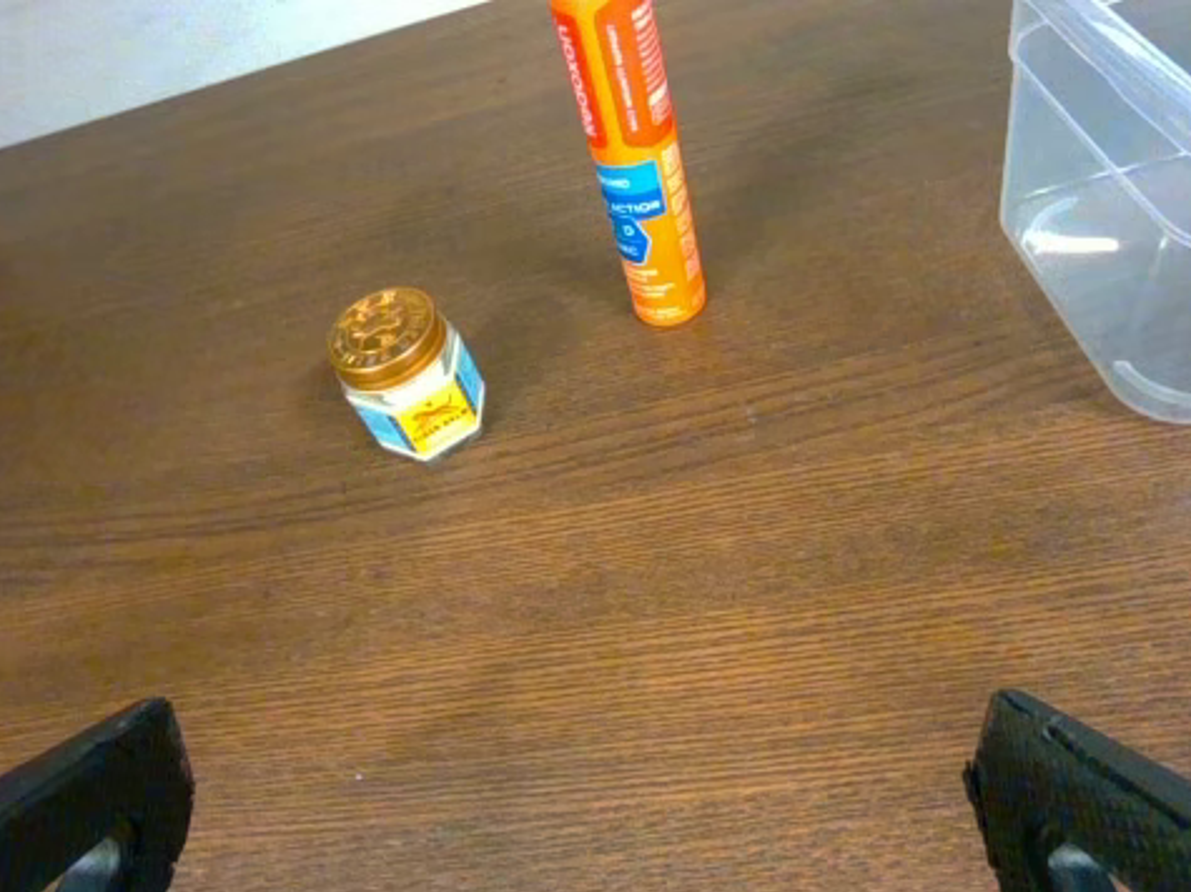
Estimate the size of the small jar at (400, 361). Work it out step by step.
Actual size ~ 5.9 cm
Edges: (365, 300), (451, 450)
Size in pixels = sqrt((451 - 365)**2 + (450 - 300)**2) = 173 px
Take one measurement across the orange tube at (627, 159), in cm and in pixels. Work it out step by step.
Actual size ~ 2.6 cm
Edges: (598, 166), (678, 148)
Size in pixels = sqrt((678 - 598)**2 + (166 - 148)**2) = 82 px
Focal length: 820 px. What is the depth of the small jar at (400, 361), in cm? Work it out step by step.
Distance = focal length * actual size / size in pixels = 820 * 5.9 / 173 = 28.0 cm
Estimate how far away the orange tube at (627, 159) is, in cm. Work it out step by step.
Distance = focal length * actual size / size in pixels = 820 * 2.6 / 82 = 26.0 cm
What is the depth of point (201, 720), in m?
0.251
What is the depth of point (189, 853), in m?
0.226
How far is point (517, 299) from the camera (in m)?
0.338
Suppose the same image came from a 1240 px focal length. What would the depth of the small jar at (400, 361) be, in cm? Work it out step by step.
Distance = focal length * actual size / size in pixels = 1240 * 5.9 / 173 = 42.3 cm
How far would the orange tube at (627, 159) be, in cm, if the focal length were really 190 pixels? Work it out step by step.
Distance = focal length * actual size / size in pixels = 190 * 2.6 / 82 = 6.0 cm
